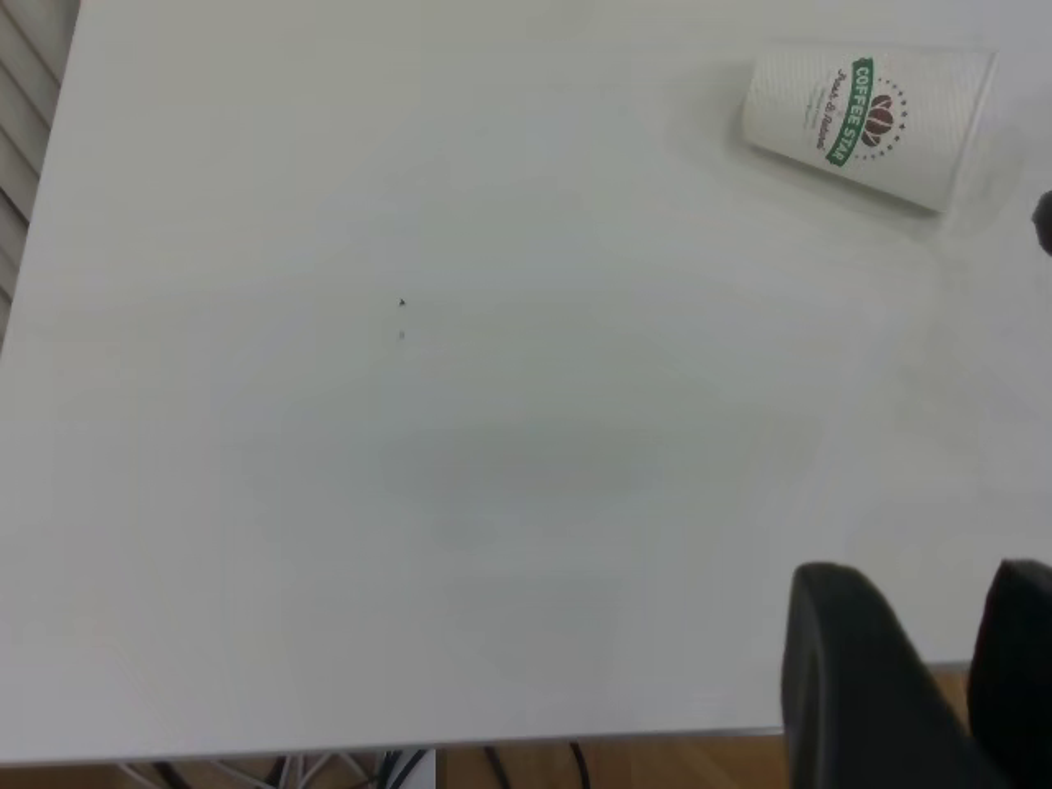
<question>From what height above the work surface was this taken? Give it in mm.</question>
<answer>468mm</answer>
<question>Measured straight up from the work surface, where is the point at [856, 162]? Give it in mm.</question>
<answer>28mm</answer>
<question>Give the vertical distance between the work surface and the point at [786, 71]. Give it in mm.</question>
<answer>41mm</answer>
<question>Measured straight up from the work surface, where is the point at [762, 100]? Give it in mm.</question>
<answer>22mm</answer>
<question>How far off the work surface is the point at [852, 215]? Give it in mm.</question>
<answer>0mm</answer>
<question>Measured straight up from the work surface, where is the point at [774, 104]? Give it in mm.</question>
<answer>22mm</answer>
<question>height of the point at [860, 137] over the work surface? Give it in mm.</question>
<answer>43mm</answer>
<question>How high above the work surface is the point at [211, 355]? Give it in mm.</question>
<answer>0mm</answer>
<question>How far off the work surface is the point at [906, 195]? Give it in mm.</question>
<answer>20mm</answer>
